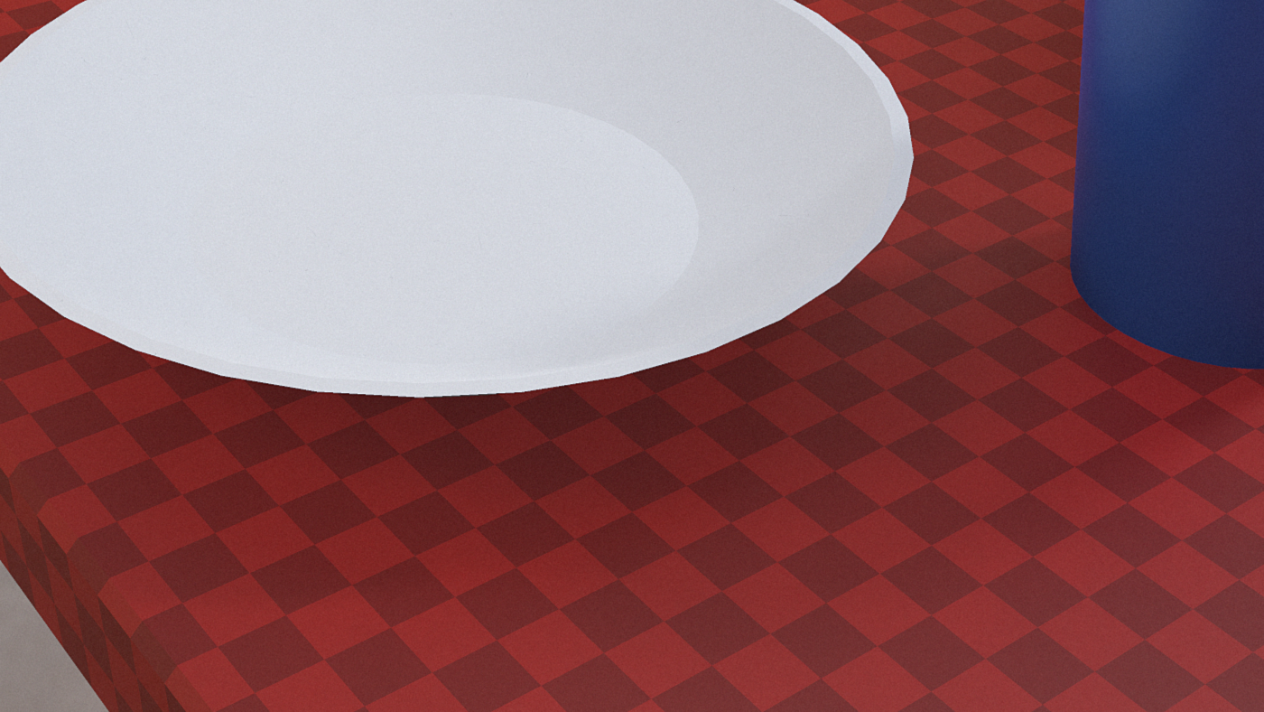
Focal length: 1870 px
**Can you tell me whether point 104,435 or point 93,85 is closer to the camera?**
Point 104,435.

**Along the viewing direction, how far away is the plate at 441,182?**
0.326 m.

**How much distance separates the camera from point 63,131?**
0.311 m.

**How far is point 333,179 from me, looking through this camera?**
0.325 m.

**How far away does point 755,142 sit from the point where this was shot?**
0.327 m.

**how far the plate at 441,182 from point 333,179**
0.019 m.

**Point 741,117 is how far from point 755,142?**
0.008 m.

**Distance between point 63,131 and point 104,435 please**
0.064 m.

